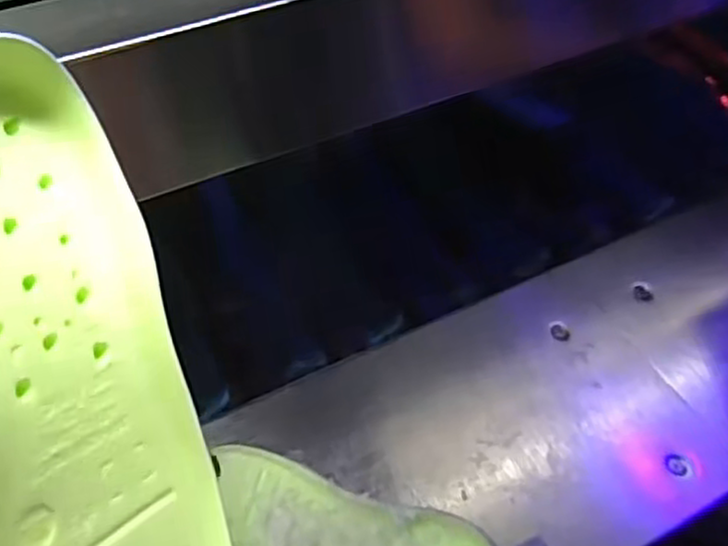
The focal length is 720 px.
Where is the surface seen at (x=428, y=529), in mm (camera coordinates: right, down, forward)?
(42, 187, 578)

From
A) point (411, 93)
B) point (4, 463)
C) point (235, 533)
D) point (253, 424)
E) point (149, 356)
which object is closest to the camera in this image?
point (4, 463)

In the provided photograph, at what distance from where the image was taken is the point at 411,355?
0.687 meters

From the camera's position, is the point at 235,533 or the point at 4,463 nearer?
the point at 4,463

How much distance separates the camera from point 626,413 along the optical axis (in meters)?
0.707

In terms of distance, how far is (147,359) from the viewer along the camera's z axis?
0.849 feet

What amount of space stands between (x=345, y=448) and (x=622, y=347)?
0.294 m

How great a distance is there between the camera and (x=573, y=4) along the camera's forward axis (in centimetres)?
79.8

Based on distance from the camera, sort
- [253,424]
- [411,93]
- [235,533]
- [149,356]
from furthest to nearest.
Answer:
[411,93] > [253,424] > [235,533] > [149,356]

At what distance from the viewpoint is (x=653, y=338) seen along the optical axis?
767 millimetres

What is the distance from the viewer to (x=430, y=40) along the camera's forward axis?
0.699 m

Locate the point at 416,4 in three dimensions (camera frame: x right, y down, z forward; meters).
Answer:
(0.049, -0.263, 0.691)

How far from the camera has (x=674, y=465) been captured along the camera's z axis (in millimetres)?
688

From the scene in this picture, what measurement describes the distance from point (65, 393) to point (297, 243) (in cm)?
62.4

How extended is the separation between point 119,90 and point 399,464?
43.2 centimetres

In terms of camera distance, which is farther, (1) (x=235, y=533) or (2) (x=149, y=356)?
(1) (x=235, y=533)

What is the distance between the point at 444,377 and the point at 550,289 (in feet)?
0.504

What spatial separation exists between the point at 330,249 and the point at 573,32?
0.360 m

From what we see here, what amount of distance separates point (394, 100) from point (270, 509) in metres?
0.403

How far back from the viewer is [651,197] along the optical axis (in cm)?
91.9

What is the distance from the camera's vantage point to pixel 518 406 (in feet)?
2.258

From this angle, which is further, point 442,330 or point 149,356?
point 442,330

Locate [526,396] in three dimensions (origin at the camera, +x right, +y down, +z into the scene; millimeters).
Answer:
(139, 106, 696)
